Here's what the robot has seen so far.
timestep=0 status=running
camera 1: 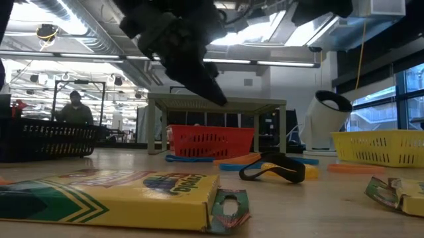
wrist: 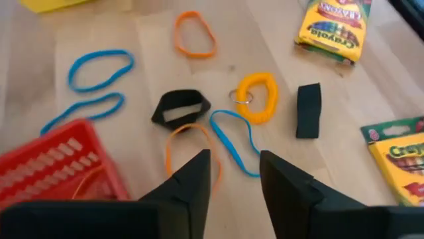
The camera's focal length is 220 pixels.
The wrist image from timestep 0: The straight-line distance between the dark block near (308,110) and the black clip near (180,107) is 0.122 m.
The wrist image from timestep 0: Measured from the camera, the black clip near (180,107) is 0.211 m away.
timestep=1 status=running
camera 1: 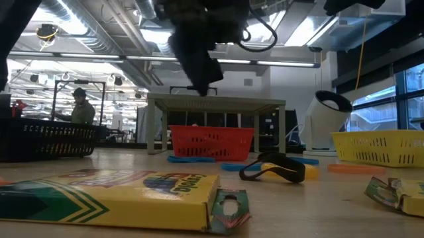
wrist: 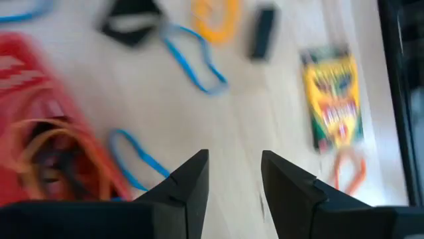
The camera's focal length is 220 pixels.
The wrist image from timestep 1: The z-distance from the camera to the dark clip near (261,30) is 0.207 m.
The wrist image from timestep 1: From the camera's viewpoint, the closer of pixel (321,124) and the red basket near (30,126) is the red basket near (30,126).
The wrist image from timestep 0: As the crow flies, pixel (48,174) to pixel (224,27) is 0.228 m.
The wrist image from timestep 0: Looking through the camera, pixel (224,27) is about 0.256 m away.
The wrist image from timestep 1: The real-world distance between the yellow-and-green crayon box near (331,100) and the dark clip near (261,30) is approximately 0.114 m.
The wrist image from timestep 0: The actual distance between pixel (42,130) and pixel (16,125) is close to 0.028 m.
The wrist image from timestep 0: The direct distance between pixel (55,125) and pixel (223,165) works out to 0.163 m.
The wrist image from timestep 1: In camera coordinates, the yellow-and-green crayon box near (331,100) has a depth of 0.242 m.
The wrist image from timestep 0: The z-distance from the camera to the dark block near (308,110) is 0.201 m.
